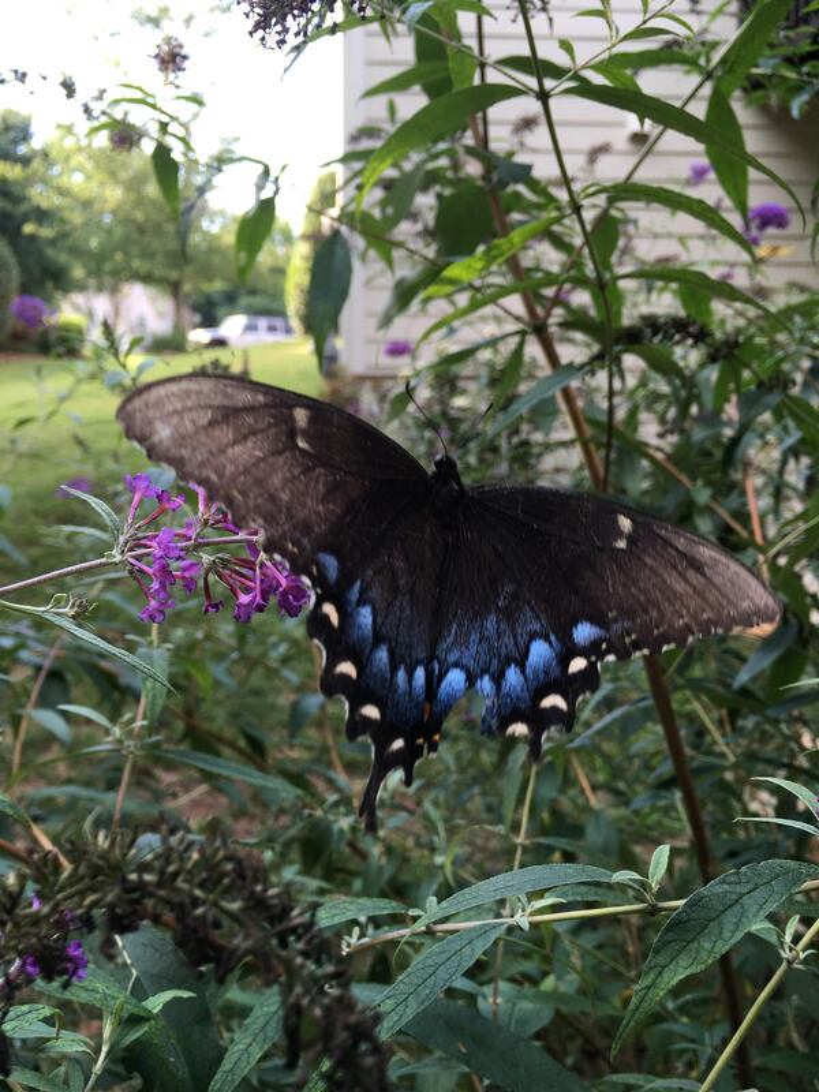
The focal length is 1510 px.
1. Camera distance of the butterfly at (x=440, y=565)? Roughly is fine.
233 mm
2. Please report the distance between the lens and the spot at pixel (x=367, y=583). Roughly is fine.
226 mm
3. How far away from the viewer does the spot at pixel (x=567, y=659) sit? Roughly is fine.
221 mm
